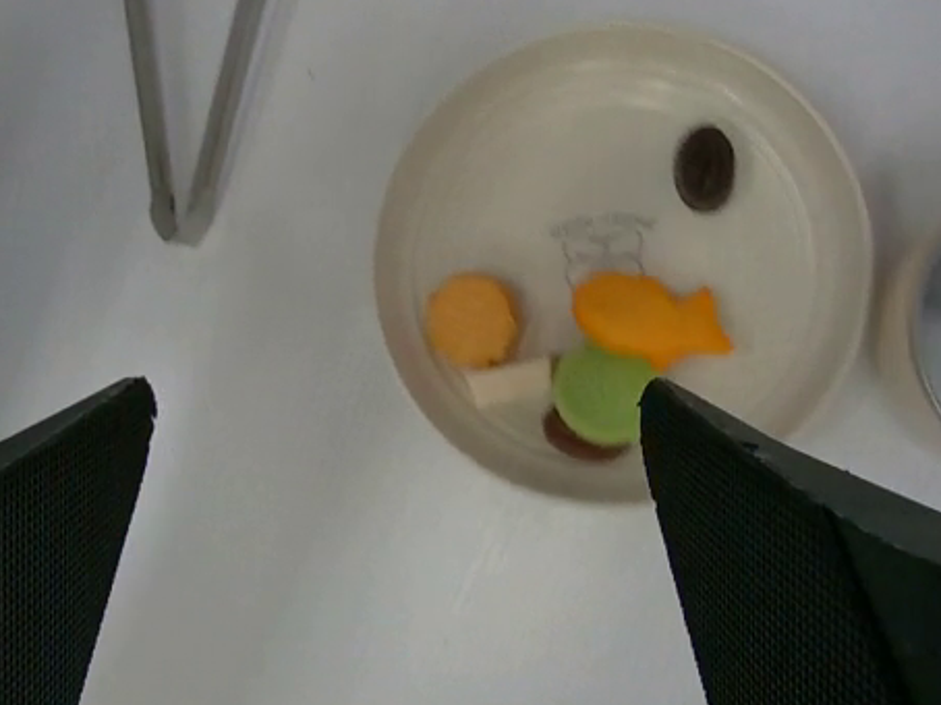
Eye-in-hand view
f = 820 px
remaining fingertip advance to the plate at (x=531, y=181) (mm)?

Something like 184 millimetres.

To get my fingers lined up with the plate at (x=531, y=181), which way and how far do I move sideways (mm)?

58 millimetres to the right, roughly.

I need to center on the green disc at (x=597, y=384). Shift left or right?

Right!

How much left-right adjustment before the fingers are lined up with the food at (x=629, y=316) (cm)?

9.1 centimetres to the right to line up with the food at (x=629, y=316).

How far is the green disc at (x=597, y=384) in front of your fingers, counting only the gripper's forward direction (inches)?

3.8 inches in the pointing direction.

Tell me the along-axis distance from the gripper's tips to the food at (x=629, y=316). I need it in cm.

It's 11.6 centimetres.

